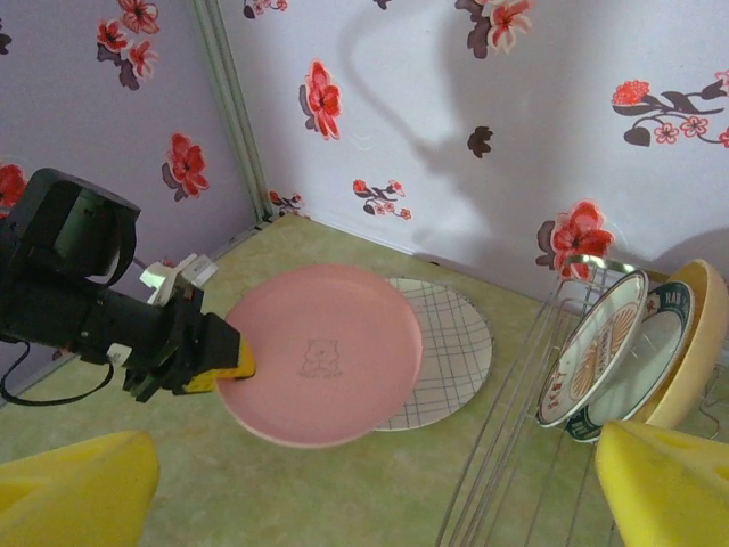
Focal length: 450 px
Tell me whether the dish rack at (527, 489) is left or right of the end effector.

Right, judging by the image.

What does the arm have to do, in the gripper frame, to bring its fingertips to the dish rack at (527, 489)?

Move 0.158 meters to the right, 0.306 meters down and 0.239 meters forward.

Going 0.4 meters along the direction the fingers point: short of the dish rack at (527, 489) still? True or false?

false

